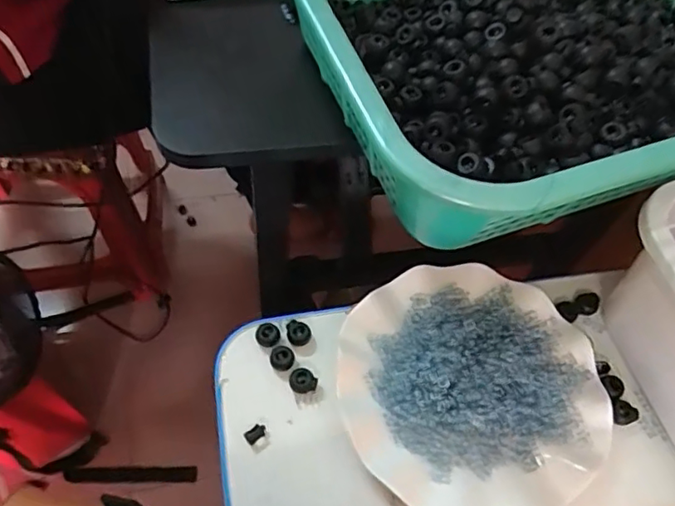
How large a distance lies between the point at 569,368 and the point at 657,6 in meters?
0.313

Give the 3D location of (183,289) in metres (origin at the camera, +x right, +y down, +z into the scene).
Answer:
(-0.367, 0.086, 1.361)

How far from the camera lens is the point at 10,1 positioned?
26.37 inches

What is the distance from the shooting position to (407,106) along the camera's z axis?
38.2 centimetres

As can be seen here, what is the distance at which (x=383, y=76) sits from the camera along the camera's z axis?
0.387 metres

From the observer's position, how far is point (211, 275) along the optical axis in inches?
53.23

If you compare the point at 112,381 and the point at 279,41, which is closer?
the point at 279,41

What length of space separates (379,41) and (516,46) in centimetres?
9.3

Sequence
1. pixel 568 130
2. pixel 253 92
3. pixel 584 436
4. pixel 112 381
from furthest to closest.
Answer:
1. pixel 112 381
2. pixel 253 92
3. pixel 584 436
4. pixel 568 130

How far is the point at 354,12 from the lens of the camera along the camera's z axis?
1.496 feet

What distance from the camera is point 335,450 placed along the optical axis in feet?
1.278

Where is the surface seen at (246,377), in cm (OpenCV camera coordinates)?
(-6.6, 9.0, 41.3)

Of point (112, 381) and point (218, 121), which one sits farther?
point (112, 381)

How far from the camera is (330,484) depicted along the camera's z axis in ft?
1.236

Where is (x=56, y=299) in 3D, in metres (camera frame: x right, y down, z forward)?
(-0.529, 0.089, 1.079)

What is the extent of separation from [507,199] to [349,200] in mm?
319

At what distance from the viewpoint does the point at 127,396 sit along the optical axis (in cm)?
106.1

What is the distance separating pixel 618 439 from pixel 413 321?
16.5 centimetres

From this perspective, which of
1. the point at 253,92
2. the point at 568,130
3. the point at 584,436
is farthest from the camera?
the point at 253,92

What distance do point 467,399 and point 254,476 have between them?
0.151 meters

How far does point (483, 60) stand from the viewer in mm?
382

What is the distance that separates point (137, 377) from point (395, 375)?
2.655 feet

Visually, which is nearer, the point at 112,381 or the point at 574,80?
the point at 574,80
